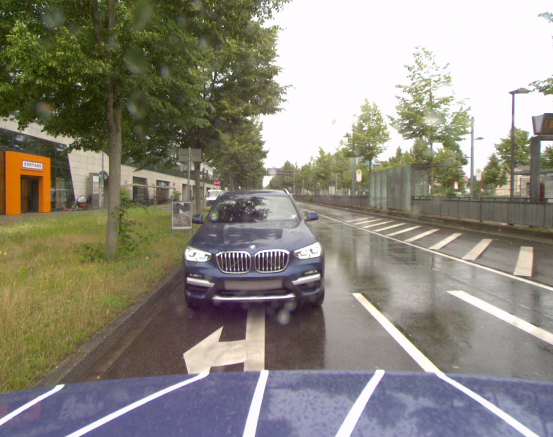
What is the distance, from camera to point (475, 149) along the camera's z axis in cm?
3252

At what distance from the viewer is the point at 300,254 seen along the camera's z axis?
13.8 feet

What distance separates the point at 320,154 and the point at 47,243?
40.3 meters

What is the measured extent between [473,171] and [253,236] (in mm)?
33824

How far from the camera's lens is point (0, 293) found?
478cm

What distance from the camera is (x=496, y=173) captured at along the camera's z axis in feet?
153

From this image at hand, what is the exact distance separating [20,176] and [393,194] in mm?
23808

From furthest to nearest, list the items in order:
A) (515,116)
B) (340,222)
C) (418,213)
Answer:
(340,222) > (418,213) > (515,116)

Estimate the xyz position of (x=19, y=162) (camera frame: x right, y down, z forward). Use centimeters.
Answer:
(-1666, -364, 2134)

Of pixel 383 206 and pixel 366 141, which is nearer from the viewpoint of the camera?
pixel 383 206

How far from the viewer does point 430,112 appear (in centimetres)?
1602

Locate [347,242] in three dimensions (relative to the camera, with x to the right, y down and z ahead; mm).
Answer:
(2406, 795, 11882)

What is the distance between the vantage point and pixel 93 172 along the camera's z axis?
31.8 meters

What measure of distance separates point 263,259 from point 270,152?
108 feet

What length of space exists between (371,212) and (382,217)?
362cm

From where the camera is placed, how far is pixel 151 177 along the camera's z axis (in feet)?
160

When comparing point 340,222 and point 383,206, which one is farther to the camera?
point 383,206

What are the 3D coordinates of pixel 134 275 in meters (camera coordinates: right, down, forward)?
(-2.60, 1.02, 6.20)

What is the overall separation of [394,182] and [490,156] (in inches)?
1372

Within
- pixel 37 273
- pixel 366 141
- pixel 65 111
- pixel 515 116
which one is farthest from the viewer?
pixel 366 141

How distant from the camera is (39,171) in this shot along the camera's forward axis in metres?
23.3

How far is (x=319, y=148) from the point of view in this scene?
153 feet

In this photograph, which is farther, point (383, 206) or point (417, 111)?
point (383, 206)
